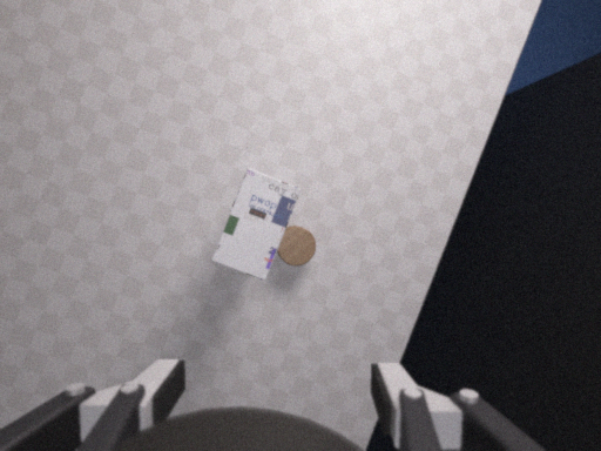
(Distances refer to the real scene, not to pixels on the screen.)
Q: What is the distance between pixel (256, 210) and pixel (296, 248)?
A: roughly 151 mm
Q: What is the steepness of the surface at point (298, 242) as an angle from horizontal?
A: roughly 0 degrees
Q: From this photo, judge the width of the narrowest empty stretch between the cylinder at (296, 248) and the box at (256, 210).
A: roughly 10 mm
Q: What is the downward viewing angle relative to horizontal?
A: roughly 82 degrees
